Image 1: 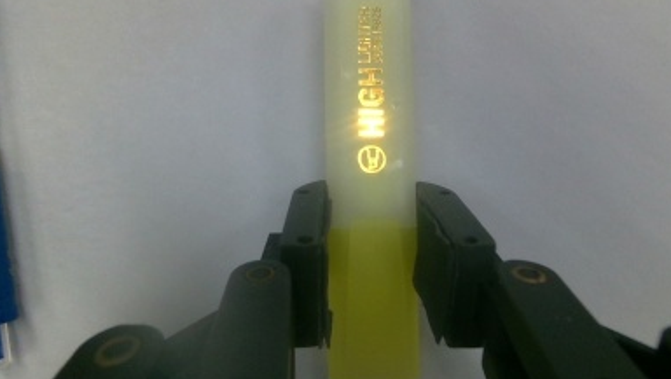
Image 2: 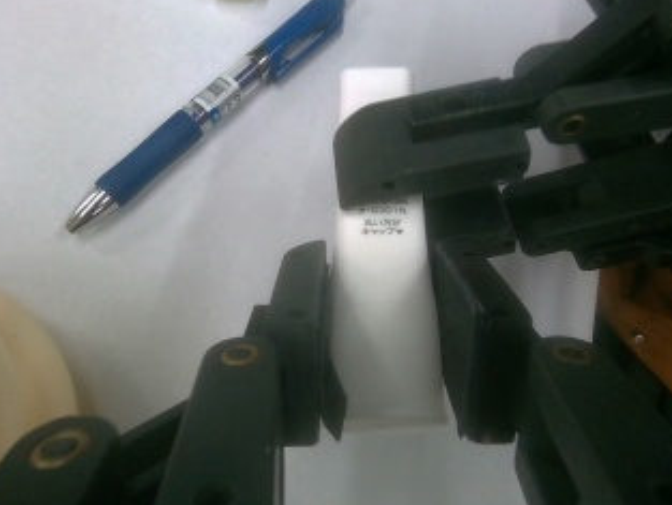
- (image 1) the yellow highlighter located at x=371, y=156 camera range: 8.4 cm
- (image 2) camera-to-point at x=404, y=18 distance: 20.7 cm
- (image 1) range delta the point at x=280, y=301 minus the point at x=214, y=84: -5.9 cm
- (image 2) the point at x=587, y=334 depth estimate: 17.5 cm
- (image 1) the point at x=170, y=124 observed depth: 11.7 cm
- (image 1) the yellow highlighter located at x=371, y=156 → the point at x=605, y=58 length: 10.1 cm
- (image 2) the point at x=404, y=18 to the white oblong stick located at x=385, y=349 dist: 17.3 cm
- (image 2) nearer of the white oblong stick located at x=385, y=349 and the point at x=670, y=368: the white oblong stick located at x=385, y=349
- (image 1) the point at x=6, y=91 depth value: 11.6 cm
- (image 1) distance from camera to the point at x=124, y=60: 12.0 cm
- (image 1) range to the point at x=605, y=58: 12.7 cm
